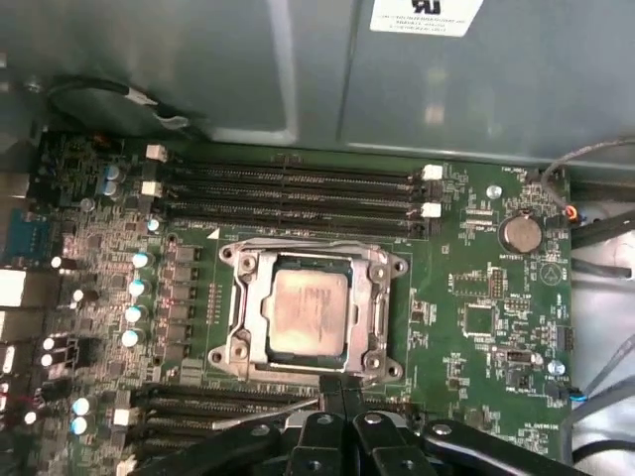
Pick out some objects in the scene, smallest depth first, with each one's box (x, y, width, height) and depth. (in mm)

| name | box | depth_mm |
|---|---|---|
| gray cable | [560, 376, 75, 89] | 167 |
| gray cable | [541, 138, 94, 70] | 188 |
| black RAM slot | [135, 438, 63, 23] | 197 |
| gray cable | [212, 399, 106, 31] | 198 |
| black RAM slot | [134, 422, 82, 17] | 200 |
| black RAM slot | [143, 404, 114, 16] | 201 |
| black cable | [47, 76, 160, 64] | 202 |
| black RAM slot | [135, 383, 168, 23] | 202 |
| black RAM slot | [141, 398, 140, 17] | 203 |
| black cable | [572, 439, 63, 25] | 209 |
| green motherboard | [32, 135, 540, 340] | 212 |
| black RAM slot | [167, 204, 261, 34] | 216 |
| black RAM slot | [164, 182, 262, 26] | 218 |
| black RAM slot | [179, 193, 240, 27] | 218 |
| black RAM slot | [164, 175, 258, 22] | 220 |
| black RAM slot | [173, 162, 246, 22] | 221 |
| black RAM slot | [181, 159, 240, 19] | 221 |
| black cable | [571, 210, 64, 39] | 229 |
| black cable | [572, 258, 60, 22] | 229 |

